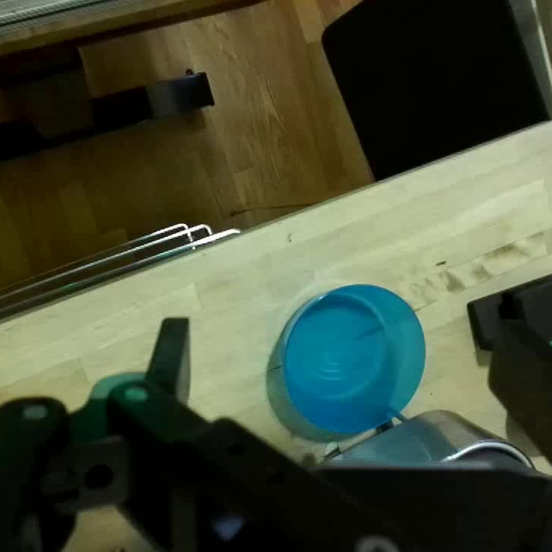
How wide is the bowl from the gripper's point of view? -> 11.5 cm or so.
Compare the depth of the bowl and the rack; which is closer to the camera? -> It's the rack.
